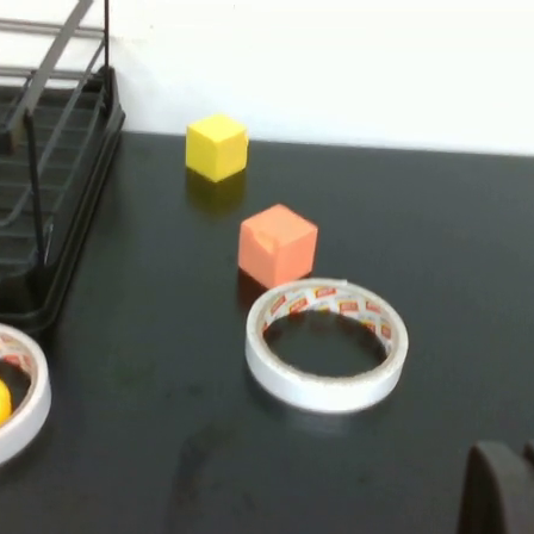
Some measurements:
Q1. If a scanner read the photo column by column starting from the left, which would it reach first: the yellow cube located at (x=217, y=140) or the tape roll located at (x=310, y=392)?
A1. the yellow cube

Q2. If a vertical crop line were drawn between the yellow cube located at (x=217, y=140) and the tape roll located at (x=310, y=392), which side, right or left, should you keep to retain the tape roll located at (x=310, y=392)?
A2. right

